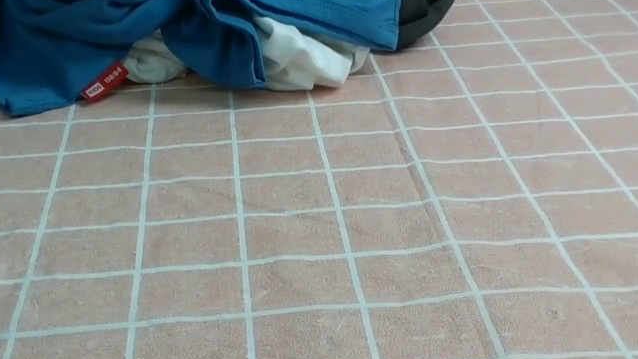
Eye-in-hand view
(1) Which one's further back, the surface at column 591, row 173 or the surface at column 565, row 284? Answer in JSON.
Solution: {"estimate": "surface at column 591, row 173"}
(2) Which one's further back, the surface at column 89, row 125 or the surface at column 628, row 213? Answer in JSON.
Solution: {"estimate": "surface at column 89, row 125"}
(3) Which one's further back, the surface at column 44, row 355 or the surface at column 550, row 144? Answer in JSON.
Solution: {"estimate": "surface at column 550, row 144"}
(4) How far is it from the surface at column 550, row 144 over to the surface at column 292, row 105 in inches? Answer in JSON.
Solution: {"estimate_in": 5.5}
